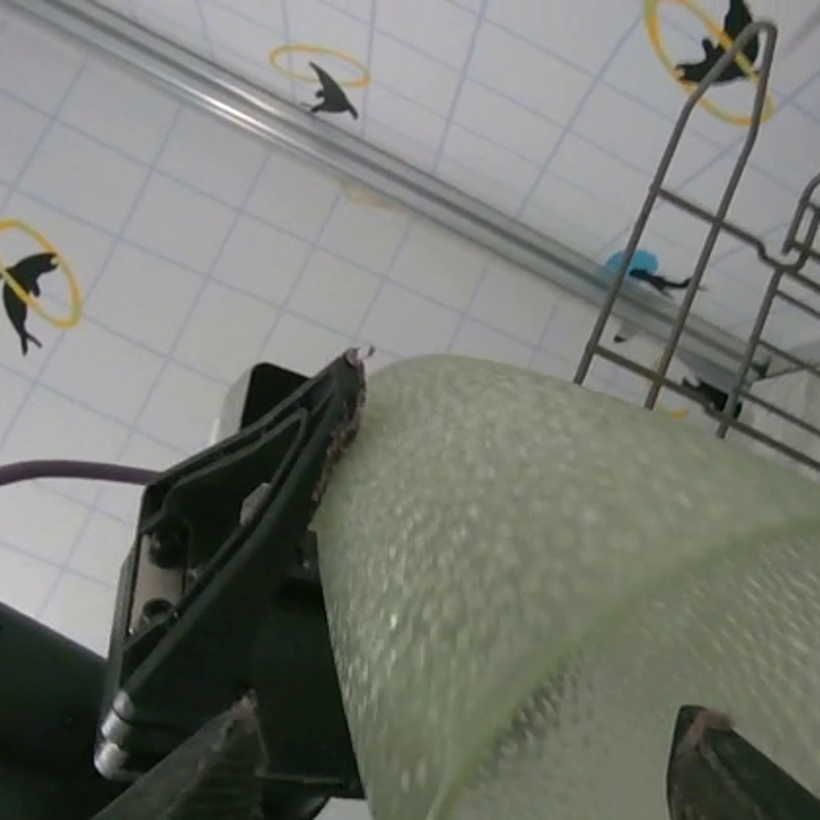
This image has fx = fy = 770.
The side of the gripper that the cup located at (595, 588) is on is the right.
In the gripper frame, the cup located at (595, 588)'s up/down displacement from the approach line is 0.030 m up.
